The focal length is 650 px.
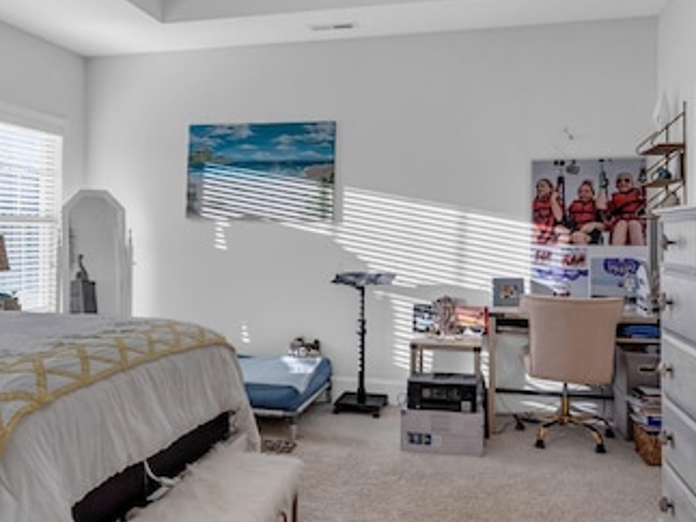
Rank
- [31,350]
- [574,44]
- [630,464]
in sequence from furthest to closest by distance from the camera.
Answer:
[574,44], [630,464], [31,350]

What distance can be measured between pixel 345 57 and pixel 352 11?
661 mm

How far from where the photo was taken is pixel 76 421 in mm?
1849

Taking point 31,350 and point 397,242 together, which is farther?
point 397,242

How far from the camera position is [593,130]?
4539 millimetres

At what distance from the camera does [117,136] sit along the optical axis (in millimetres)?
5349

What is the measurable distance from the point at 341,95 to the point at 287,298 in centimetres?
162

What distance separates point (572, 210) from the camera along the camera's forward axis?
4.56 m

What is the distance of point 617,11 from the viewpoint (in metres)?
4.33

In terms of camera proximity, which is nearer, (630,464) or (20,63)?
(630,464)

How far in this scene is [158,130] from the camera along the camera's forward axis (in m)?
5.26

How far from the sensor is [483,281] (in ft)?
15.6

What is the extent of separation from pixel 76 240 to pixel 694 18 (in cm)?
450

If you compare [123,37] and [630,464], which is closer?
[630,464]

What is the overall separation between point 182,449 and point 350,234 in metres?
2.65

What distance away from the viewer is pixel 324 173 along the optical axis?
493cm

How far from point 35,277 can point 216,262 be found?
1374 millimetres

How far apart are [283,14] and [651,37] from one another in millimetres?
2505

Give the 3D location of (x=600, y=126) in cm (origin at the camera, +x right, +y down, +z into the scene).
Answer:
(174, -94, 453)

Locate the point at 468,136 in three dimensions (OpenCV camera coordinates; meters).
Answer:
(0.87, -0.91, 4.71)

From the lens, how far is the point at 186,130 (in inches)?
204

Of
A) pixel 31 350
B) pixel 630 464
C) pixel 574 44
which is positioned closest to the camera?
pixel 31 350

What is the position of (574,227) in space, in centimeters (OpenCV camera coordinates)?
(156, -24, 455)
